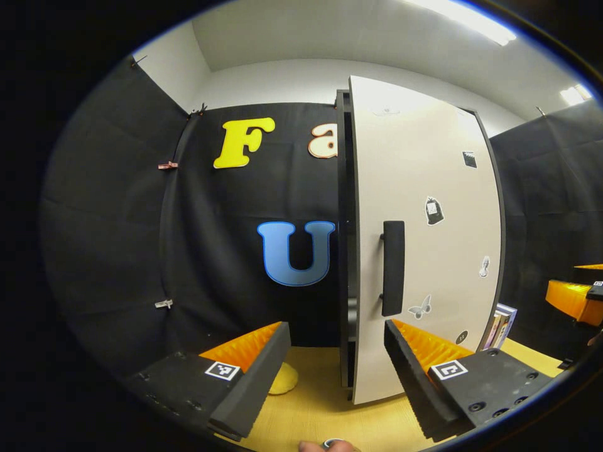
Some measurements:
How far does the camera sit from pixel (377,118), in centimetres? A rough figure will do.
31 cm.
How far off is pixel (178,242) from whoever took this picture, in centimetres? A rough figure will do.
84 cm.
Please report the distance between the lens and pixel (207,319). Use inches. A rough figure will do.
32 in.
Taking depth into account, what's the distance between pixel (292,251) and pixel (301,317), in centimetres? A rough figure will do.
34 cm.
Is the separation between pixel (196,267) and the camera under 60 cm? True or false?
False.
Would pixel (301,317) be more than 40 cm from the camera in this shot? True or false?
True.
